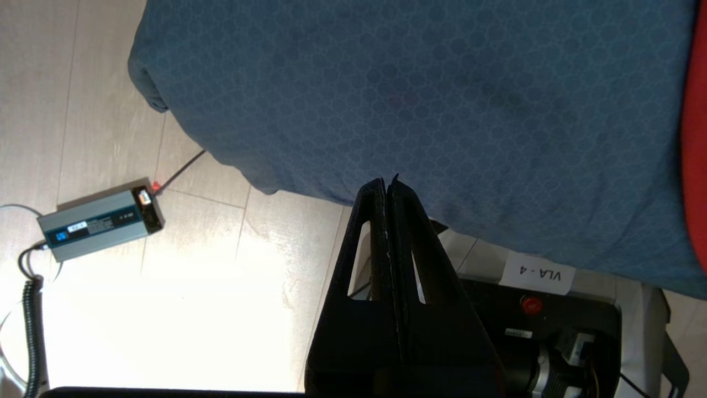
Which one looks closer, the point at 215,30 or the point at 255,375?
the point at 215,30

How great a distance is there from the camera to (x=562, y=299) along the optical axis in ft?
1.72

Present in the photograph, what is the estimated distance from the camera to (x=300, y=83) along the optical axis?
0.18 meters

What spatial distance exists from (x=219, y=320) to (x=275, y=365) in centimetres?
16.5

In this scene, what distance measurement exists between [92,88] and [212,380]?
67.4cm

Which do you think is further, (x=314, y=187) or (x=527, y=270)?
(x=527, y=270)

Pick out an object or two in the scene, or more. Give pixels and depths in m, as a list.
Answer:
- grey power box [100, 224]: 0.725 m

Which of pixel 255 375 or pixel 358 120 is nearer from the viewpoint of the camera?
pixel 358 120

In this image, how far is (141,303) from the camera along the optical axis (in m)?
0.78

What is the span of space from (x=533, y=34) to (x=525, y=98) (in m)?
0.03

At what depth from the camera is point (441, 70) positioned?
0.533 feet

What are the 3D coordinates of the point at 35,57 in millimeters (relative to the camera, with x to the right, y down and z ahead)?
(-605, -276, 681)

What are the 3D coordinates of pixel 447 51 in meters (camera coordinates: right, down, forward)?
(0.040, -0.066, 0.158)

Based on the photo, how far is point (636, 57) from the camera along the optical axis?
5.96 inches

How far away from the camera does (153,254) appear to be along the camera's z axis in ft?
2.46

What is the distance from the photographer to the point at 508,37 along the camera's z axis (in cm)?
15.2

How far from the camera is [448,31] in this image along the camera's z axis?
0.506 ft

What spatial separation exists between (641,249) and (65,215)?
90.7 cm
